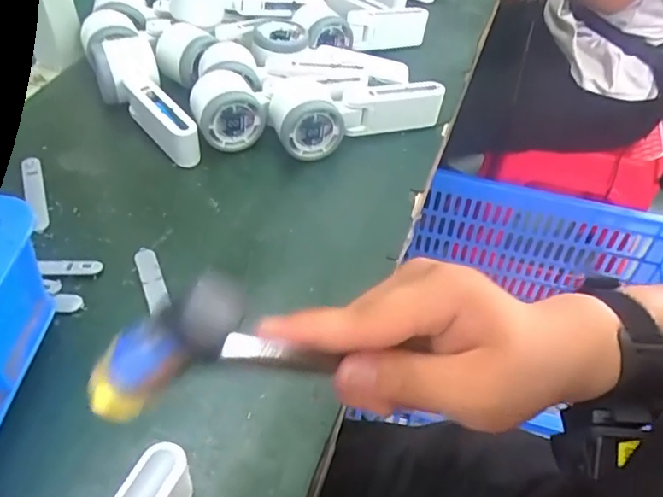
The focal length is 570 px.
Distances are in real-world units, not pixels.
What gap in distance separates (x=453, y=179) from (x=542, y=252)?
24.3 centimetres

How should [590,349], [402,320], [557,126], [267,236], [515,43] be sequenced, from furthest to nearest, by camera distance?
[557,126]
[515,43]
[267,236]
[590,349]
[402,320]

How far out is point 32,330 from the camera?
359 millimetres

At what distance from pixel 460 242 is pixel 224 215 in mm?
760

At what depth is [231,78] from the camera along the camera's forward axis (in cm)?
51.0

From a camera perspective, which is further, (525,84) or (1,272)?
(525,84)

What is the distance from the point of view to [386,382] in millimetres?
257

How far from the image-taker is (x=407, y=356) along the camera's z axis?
0.26 m

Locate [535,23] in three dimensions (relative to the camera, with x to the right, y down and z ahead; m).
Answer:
(0.337, -0.372, 0.939)

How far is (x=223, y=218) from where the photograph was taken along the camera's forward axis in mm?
464

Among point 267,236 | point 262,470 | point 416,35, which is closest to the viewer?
point 262,470

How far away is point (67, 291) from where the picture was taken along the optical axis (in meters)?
0.40

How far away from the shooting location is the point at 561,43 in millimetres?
946

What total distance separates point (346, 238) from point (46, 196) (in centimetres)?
25.1

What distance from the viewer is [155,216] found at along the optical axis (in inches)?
18.32

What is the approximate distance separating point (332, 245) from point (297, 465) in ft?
0.58

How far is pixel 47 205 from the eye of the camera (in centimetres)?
46.4

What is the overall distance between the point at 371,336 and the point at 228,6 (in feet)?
1.64

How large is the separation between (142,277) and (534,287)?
94.0 centimetres

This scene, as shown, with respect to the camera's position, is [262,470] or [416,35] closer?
[262,470]

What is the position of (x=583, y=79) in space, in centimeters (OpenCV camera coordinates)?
(41.4, -27.7, 93.3)

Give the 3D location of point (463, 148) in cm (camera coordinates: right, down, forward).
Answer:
(25.3, -19.2, 108.6)
